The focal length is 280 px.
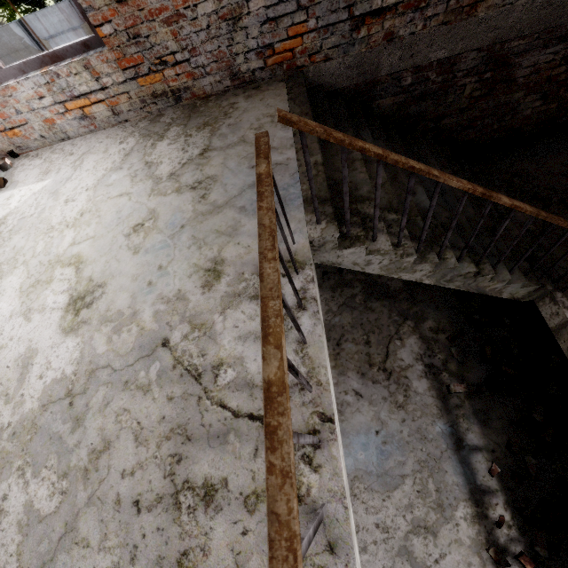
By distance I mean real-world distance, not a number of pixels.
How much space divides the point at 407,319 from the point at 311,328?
13.0 feet

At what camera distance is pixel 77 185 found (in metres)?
3.11

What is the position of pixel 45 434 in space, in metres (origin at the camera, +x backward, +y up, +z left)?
(-1.77, -0.94, 1.48)

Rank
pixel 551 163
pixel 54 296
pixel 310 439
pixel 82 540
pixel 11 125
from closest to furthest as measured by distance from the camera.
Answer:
pixel 310 439 < pixel 82 540 < pixel 54 296 < pixel 11 125 < pixel 551 163

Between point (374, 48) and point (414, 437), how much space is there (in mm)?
5064

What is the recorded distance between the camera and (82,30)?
14000mm

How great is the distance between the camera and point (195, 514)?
138cm

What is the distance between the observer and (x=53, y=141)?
370cm

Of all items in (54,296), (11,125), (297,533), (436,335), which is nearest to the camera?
(297,533)

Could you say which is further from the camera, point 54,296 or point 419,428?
point 419,428

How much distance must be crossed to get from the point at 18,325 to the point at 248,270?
1.95 metres

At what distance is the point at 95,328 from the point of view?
2080mm

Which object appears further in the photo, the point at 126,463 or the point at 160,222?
the point at 160,222

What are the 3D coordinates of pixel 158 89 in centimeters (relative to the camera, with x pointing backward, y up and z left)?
(-327, 224, 145)

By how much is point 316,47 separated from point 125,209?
8.58ft

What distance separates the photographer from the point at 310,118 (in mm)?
2725

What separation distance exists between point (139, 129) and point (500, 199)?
3756 mm

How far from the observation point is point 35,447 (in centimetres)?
174

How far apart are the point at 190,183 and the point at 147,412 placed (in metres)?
1.97

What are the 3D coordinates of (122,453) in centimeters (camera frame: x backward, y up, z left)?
(-160, -95, 91)

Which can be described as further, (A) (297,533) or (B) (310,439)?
(B) (310,439)

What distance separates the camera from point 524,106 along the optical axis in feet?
12.3

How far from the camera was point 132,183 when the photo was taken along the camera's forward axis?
288 centimetres
